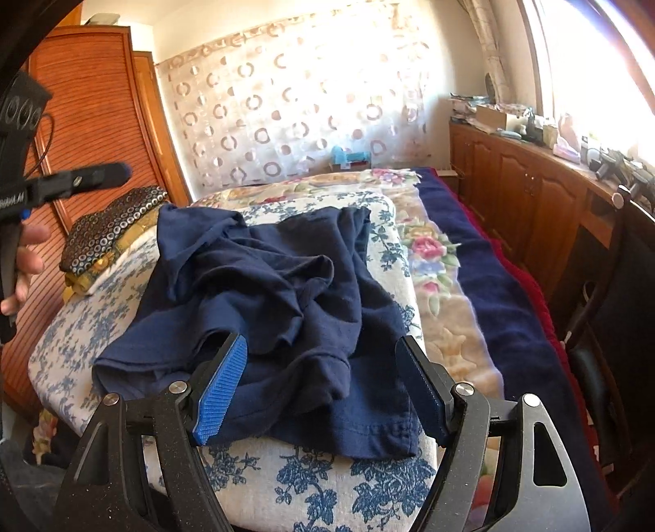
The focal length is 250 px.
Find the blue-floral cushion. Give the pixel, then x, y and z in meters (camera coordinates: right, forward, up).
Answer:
[328, 483], at (0.005, 0.110, -0.126)

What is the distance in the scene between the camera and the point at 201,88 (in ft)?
5.28

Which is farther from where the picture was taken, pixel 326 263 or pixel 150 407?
pixel 326 263

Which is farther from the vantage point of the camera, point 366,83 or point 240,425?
point 366,83

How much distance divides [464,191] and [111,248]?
7.158 feet

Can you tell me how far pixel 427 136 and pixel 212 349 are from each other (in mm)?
2215

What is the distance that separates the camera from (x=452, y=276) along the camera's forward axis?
60.5 cm

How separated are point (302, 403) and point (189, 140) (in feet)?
8.33

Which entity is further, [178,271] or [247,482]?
[178,271]

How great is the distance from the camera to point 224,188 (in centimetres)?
221.9

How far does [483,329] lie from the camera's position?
0.45 metres

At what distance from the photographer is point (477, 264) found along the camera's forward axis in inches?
24.18

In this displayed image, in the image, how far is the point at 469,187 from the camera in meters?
1.63

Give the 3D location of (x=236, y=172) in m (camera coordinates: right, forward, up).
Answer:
(-0.782, 2.116, 0.919)

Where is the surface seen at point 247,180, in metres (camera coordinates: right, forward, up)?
(-0.680, 2.164, 0.840)

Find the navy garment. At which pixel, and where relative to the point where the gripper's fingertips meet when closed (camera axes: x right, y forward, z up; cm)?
(262, 311), offset (-4.8, 6.9, 0.4)

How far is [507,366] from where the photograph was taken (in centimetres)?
36.1

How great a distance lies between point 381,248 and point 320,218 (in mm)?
80

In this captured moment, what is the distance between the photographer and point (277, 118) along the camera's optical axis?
180.5cm
